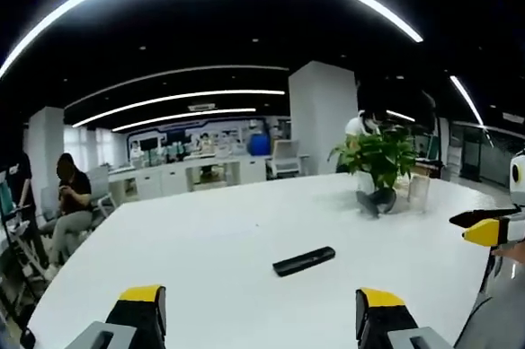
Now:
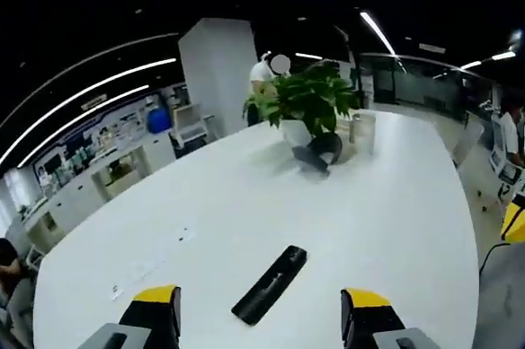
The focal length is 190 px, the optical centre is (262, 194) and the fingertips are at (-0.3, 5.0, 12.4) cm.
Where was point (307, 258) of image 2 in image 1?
[335, 257]
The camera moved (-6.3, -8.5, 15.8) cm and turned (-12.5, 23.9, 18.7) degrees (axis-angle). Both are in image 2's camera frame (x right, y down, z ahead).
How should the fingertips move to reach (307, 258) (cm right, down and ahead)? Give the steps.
Match in image 1: (335, 257)
Lens distortion: small
Corrected for the turn = (335, 257) rotated by (12.5, -23.9, -18.7) degrees = (260, 199)
Shift in y = 199 - 258 = -59 px
Pixels from centre = 199 - 194 = 5 px
Depth = (focal length × move down - pixels from centre × move ahead) / shift = (190 × (-8.5) - 5 × 15.8) / (-59) = (-1615 - 79) / (-59) = -1694 / (-59) = 28.7 cm
Right of the camera ≈ 7.4 cm
Down from the camera ≈ 10.4 cm
From the fingertips = (right, down, depth) - fingertips = (7.4, 10.4, 28.7) - (-0.3, 5.0, 12.4) = (7.7, 5.4, 16.3) cm
Between the fingers? no
